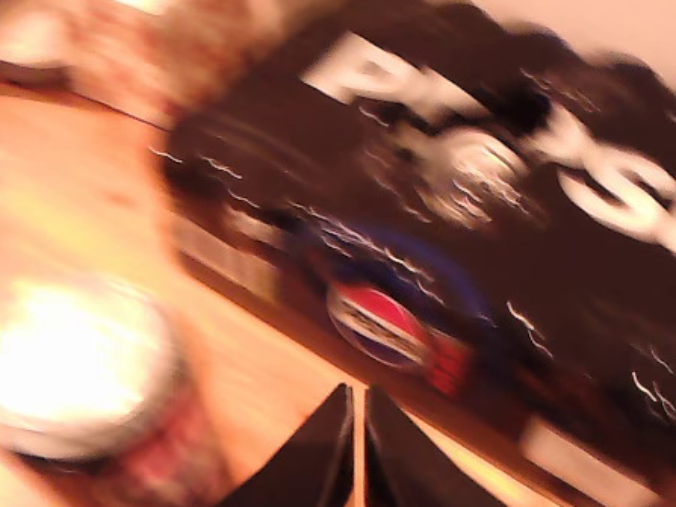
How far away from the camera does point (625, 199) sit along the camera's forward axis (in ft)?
1.243

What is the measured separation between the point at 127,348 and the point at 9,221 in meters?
0.379

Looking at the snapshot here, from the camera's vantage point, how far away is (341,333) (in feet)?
1.348

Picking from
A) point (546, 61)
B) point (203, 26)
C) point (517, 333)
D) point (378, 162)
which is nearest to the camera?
point (517, 333)

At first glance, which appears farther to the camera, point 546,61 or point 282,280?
point 546,61

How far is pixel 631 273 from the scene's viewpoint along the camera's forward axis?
347 mm

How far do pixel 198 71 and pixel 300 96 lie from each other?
17.1cm

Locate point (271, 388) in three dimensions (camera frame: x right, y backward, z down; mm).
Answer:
(-43, -440, 87)

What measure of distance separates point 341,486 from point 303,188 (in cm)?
28.9

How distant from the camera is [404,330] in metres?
0.369

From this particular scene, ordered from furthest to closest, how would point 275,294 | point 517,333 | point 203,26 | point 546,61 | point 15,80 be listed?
1. point 15,80
2. point 203,26
3. point 546,61
4. point 275,294
5. point 517,333

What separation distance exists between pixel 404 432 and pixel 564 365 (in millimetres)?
229

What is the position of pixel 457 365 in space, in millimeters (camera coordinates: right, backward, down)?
(63, -360, 59)

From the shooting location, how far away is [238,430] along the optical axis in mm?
423

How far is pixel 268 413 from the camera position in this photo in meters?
0.430

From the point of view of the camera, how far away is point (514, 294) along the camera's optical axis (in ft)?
1.116

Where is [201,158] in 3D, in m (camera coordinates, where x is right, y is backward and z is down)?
(-0.080, -0.406, -0.056)

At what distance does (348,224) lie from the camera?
37.0cm

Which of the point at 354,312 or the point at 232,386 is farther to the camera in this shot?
the point at 232,386

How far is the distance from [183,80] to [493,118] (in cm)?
26.4

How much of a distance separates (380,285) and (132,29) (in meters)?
0.298

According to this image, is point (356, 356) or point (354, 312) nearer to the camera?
point (354, 312)

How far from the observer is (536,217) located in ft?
1.216
